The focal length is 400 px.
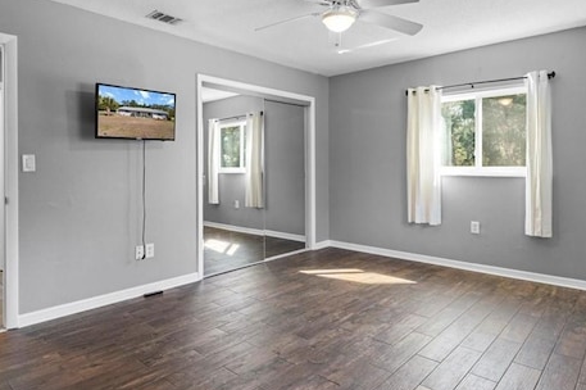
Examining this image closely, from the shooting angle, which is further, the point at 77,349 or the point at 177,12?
the point at 177,12

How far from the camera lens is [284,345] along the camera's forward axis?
276 centimetres

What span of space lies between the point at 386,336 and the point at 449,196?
2492 mm

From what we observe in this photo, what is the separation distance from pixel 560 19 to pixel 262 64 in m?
3.05

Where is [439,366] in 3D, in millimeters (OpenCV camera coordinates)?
(877, 1029, 2555)

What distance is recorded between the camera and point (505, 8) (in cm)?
338

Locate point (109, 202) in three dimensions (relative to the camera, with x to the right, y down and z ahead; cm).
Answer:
(-163, 6, 342)

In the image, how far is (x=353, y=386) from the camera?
229 centimetres

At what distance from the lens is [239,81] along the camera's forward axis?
4.51 m

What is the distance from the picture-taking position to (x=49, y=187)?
3.03 meters

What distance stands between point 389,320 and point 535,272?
2076 mm

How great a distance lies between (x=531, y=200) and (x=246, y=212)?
11.2ft

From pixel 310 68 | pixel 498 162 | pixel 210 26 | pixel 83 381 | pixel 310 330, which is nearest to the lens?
pixel 83 381

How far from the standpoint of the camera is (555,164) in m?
4.15

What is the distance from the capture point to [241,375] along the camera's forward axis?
237cm

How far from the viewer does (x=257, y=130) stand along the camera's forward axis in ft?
17.9

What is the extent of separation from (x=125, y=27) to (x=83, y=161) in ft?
4.21

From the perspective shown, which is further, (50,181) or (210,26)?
(210,26)

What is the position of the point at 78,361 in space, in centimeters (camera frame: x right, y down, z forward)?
(-135, 103, 248)

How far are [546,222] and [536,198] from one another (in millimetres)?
255

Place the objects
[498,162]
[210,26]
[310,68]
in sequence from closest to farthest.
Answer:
[210,26]
[498,162]
[310,68]

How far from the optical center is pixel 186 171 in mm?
4039

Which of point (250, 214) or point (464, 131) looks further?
point (250, 214)
